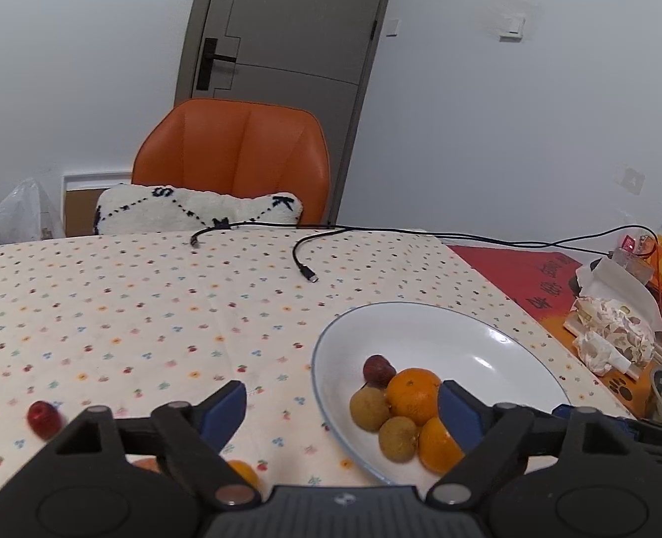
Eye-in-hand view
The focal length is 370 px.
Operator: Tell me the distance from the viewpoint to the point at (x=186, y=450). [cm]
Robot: 7.2cm.
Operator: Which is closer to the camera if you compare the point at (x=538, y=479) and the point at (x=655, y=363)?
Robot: The point at (x=538, y=479).
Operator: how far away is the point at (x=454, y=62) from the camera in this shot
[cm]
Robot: 117.8cm.
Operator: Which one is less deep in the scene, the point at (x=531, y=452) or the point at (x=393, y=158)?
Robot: The point at (x=531, y=452).
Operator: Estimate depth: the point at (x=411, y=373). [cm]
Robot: 24.3cm.
